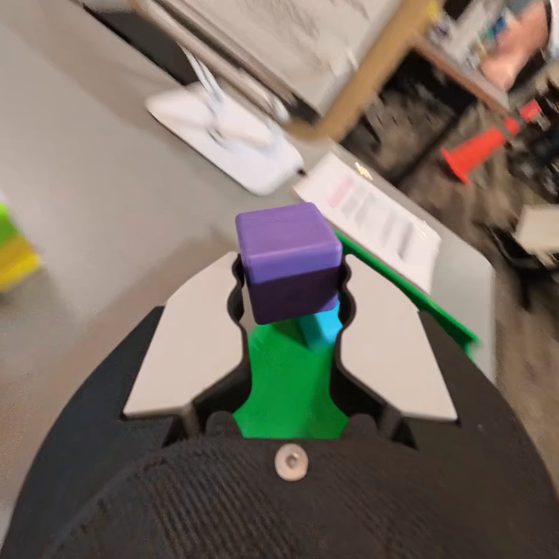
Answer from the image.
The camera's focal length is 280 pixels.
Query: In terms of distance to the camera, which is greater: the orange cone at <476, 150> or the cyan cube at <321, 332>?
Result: Of the orange cone at <476, 150> and the cyan cube at <321, 332>, the one with the larger depth is the orange cone.
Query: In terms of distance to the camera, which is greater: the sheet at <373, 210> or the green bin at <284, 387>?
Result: Of the sheet at <373, 210> and the green bin at <284, 387>, the one with the larger depth is the sheet.
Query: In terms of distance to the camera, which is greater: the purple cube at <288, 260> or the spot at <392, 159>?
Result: Of the purple cube at <288, 260> and the spot at <392, 159>, the one with the larger depth is the spot at <392, 159>.
